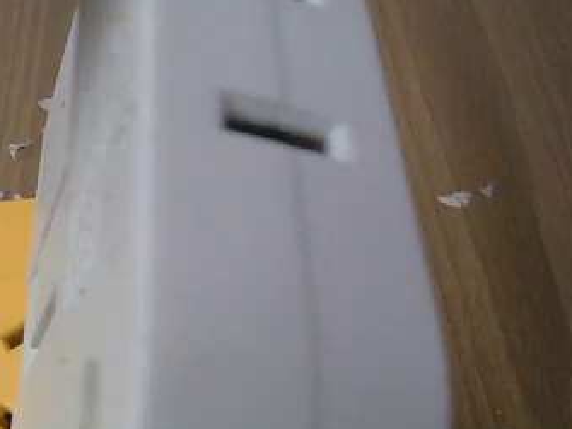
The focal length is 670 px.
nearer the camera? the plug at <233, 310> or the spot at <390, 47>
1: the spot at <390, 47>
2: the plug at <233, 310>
2: the plug at <233, 310>
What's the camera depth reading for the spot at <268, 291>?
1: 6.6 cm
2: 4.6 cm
2: 4.6 cm
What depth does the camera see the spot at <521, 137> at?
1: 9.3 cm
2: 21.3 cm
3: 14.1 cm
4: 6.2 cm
2: 21.3 cm
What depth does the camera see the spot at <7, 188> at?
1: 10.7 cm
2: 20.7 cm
2: 20.7 cm
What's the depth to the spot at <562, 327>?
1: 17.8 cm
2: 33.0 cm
1: 17.8 cm
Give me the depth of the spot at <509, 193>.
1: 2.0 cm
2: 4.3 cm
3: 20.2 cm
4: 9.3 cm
3: 20.2 cm
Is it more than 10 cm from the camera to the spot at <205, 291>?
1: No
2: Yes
1: No
